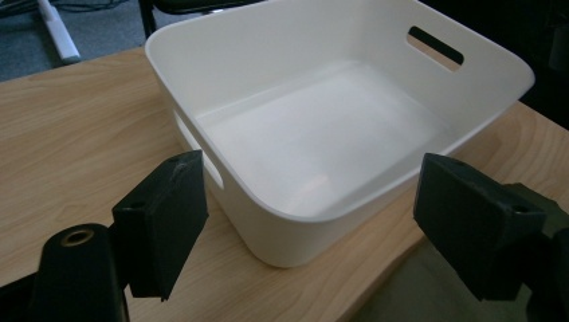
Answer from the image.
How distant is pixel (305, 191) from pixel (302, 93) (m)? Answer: My estimate is 0.132 meters.
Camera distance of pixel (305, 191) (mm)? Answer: Estimated at 256 millimeters.
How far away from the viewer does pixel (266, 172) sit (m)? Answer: Close to 0.265 meters.
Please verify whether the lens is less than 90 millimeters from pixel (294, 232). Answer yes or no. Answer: no
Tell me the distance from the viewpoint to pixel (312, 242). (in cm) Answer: Approximately 16.9 centimeters.
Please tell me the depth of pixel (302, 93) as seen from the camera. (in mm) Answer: Roughly 336 millimeters.
